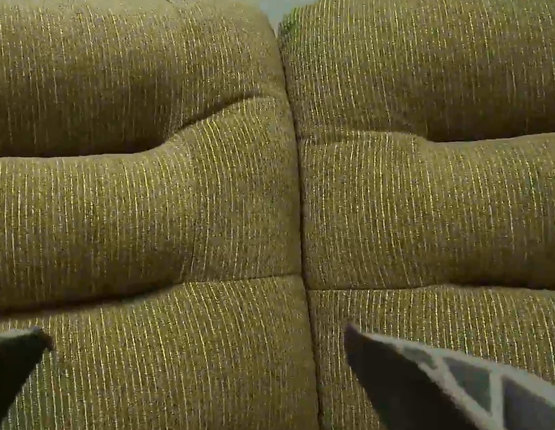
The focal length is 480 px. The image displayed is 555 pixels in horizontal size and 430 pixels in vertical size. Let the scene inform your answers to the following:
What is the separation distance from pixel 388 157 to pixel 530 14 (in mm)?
280

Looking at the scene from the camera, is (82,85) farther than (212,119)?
No

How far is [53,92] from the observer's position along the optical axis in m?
0.566

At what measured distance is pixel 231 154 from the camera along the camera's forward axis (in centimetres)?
63.4

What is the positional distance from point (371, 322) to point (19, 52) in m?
0.558

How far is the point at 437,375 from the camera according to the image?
3.48 inches

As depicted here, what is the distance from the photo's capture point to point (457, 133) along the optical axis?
69.6cm

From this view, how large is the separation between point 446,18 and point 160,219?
48.4cm

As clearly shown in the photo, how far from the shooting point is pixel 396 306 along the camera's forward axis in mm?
620

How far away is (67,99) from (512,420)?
612mm

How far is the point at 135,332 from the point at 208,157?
9.53 inches

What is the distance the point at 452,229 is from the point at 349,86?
0.794 feet

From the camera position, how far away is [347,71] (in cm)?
69.9

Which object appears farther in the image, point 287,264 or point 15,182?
point 287,264

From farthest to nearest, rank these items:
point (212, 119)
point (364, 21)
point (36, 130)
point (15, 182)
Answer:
point (364, 21) → point (212, 119) → point (36, 130) → point (15, 182)

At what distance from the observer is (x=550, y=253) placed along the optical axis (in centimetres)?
60.3

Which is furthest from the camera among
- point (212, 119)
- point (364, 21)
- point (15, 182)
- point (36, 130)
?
point (364, 21)

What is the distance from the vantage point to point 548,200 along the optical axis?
603 millimetres

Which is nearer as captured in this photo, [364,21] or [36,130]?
[36,130]

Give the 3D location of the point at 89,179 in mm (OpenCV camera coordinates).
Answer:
(-226, -43, 556)

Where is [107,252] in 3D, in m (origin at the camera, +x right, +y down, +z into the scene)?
(-0.196, 0.045, 0.540)

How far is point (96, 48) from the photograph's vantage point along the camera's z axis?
1.948ft

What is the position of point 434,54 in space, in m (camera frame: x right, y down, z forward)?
(0.220, -0.221, 0.675)
